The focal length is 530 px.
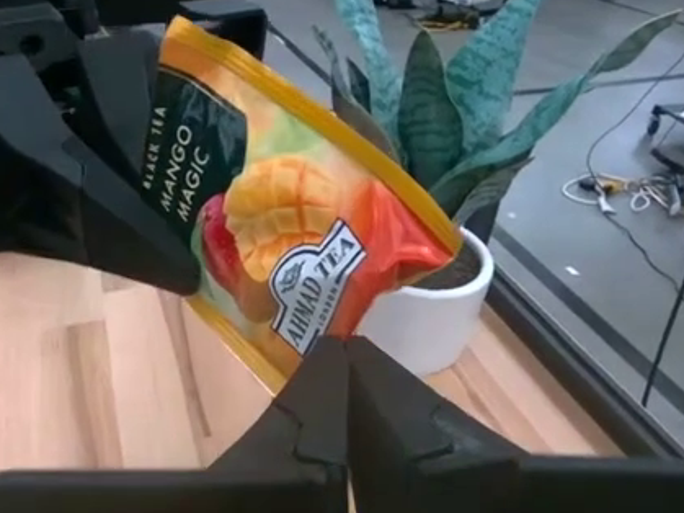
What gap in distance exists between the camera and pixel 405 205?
4.18 inches

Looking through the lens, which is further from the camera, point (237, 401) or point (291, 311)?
point (237, 401)

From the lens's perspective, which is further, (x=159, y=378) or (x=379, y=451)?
(x=159, y=378)

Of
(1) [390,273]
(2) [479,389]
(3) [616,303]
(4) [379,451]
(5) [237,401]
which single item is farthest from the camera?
(3) [616,303]

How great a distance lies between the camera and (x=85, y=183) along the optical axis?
12.9 cm

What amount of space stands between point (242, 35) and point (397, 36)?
4091 mm

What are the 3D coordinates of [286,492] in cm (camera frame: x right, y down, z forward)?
(-0.4, 1.5, 3.4)

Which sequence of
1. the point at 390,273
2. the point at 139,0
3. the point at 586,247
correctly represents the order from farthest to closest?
1. the point at 586,247
2. the point at 139,0
3. the point at 390,273

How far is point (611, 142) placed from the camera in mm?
2774

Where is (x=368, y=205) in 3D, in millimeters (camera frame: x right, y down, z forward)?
(5, -10, 108)

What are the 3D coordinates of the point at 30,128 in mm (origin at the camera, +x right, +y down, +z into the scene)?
(-81, -33, 131)

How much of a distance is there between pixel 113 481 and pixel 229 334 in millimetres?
96

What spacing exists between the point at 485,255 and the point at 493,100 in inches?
4.08

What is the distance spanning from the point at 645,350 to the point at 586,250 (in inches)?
18.99

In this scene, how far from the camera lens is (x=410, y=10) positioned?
4.59 m

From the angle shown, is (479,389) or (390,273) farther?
(479,389)

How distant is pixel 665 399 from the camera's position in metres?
1.50

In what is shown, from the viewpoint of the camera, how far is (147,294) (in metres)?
0.41

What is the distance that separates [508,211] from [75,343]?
2.02 m

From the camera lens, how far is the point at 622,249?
80.02 inches

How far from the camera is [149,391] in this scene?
0.34 m

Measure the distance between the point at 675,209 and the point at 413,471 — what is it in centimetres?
259.5

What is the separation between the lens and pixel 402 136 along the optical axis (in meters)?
0.30
